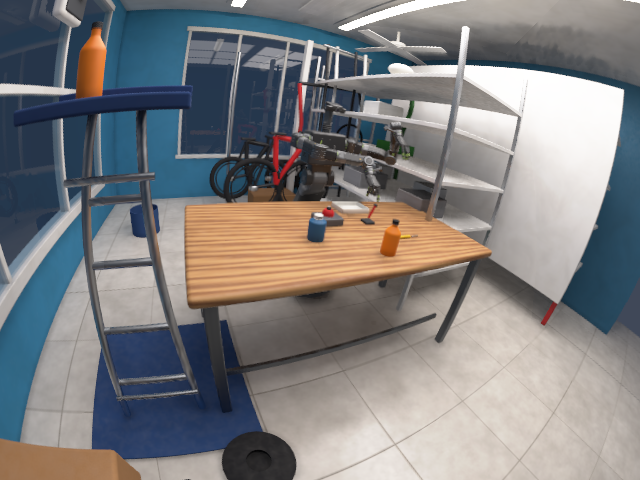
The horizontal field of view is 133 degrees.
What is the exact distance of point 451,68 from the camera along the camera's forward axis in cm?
284.4

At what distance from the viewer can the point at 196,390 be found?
1.133 meters

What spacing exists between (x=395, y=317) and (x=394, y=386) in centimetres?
73.7

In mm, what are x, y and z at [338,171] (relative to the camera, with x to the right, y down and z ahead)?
(250, -926, 3645)

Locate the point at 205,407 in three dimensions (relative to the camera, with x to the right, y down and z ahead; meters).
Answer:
(-0.615, 0.900, 1.204)

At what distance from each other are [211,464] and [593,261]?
4.300 meters

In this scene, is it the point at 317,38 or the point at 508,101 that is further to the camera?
the point at 317,38

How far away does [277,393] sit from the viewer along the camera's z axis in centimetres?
141.5

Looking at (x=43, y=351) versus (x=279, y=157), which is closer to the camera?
(x=43, y=351)

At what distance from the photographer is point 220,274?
0.974 meters

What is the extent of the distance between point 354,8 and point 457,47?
1.770 meters

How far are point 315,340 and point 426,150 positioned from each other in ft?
9.698

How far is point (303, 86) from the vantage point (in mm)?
3314

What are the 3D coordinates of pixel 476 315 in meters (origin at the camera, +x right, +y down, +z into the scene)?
(1.534, 0.740, 2.335)

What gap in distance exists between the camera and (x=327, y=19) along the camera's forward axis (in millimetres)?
3279

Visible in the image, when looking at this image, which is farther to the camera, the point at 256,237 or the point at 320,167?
the point at 320,167

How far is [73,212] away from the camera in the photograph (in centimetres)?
186.1

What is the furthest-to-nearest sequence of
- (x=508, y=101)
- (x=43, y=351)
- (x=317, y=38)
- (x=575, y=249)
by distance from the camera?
(x=317, y=38) → (x=508, y=101) → (x=575, y=249) → (x=43, y=351)

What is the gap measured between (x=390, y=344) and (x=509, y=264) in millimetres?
1744

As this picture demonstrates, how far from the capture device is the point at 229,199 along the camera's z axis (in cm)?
316.9

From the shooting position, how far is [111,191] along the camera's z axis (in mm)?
3289

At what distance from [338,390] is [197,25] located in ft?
15.829

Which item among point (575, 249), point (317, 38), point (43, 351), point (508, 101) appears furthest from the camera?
point (317, 38)
